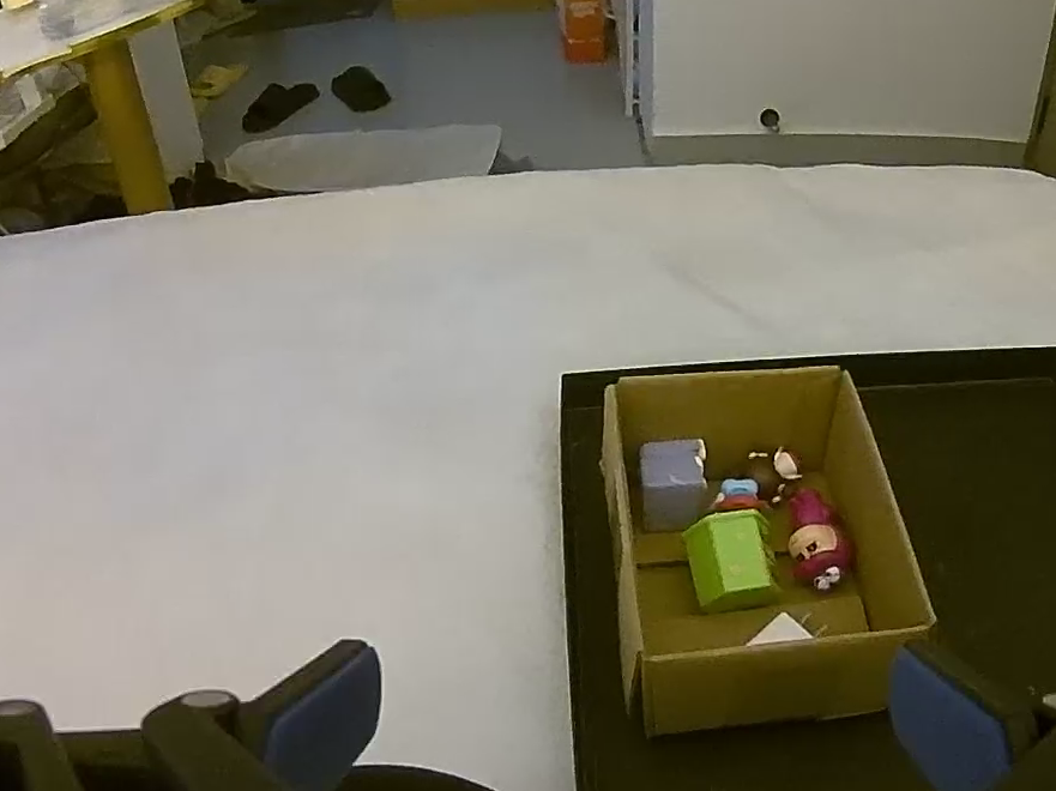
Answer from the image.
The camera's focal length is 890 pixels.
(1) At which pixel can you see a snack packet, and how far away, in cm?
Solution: not visible
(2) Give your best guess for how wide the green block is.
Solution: 5 cm
